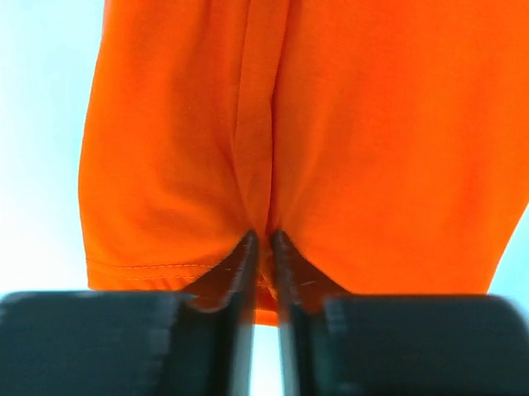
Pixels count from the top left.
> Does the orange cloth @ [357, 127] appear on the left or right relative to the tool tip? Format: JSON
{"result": "right"}
